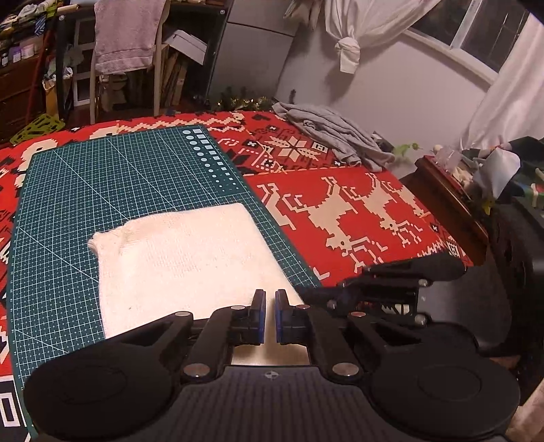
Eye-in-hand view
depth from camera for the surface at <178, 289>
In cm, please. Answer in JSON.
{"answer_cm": 15.2}
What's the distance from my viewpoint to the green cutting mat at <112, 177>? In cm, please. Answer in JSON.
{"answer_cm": 25.9}
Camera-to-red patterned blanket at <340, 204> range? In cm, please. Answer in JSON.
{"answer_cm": 34.8}
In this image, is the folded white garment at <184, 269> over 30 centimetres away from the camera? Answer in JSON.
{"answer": false}
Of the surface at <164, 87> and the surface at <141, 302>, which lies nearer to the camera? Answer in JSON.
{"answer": "surface at <141, 302>"}
